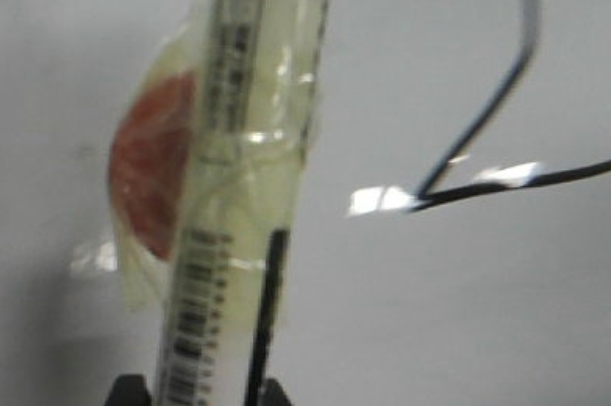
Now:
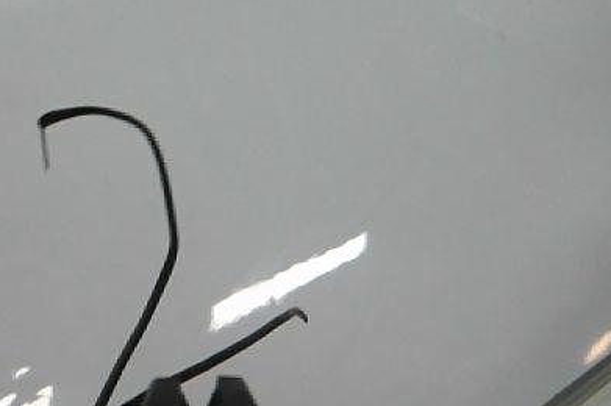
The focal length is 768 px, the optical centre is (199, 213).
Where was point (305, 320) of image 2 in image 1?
out of view
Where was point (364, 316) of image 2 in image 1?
out of view
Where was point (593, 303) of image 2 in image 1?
out of view
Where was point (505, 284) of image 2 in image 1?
out of view
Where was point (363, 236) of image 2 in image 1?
out of view
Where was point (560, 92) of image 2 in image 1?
out of view
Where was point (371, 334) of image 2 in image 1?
out of view
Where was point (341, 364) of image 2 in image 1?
out of view
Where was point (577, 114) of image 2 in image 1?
out of view
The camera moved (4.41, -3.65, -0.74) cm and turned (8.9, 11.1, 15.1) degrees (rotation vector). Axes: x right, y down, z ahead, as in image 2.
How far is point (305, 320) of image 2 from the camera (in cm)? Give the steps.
Match in image 1: out of view, so can't triangulate
Depth by eye ≈ 24.5 cm
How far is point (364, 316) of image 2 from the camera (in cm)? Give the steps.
Match in image 1: out of view, so can't triangulate
Depth by eye ≈ 25.9 cm
